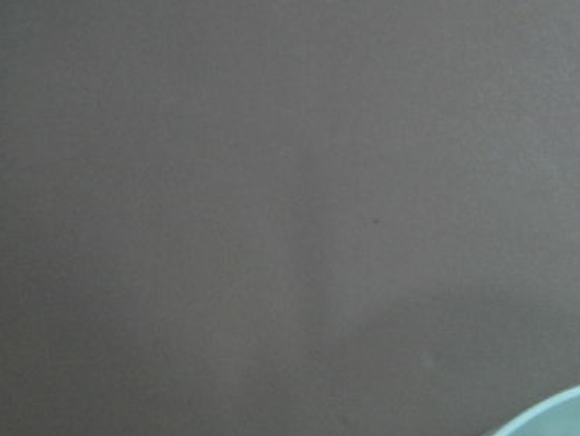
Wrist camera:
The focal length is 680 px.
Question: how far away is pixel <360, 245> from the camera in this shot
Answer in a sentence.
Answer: Along the camera's viewing axis, pixel <360, 245> is 18.4 cm out.

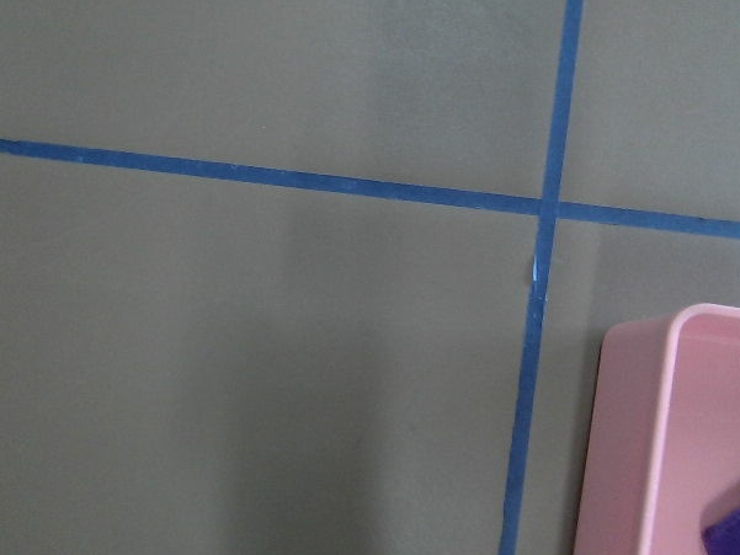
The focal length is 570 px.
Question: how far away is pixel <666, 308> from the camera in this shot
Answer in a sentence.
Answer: Along the camera's viewing axis, pixel <666, 308> is 33.2 cm out.

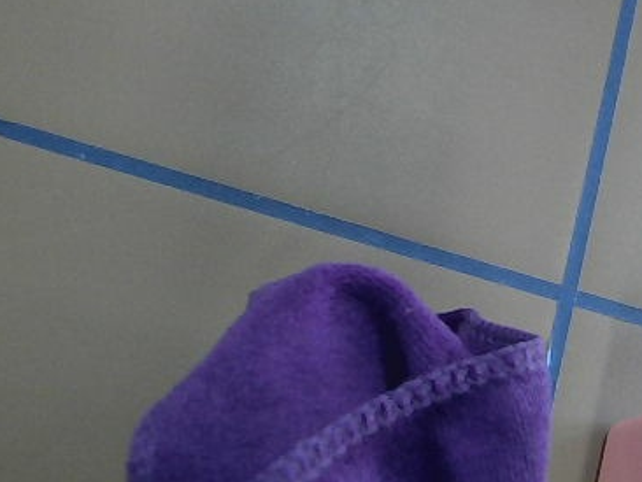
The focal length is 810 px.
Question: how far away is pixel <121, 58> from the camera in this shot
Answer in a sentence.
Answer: Along the camera's viewing axis, pixel <121, 58> is 48.1 cm out.

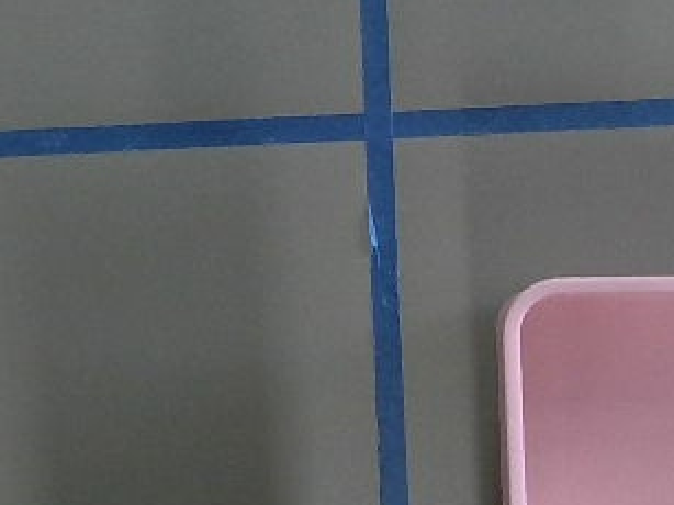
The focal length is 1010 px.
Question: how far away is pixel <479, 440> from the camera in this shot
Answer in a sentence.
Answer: Along the camera's viewing axis, pixel <479, 440> is 37.4 cm out.

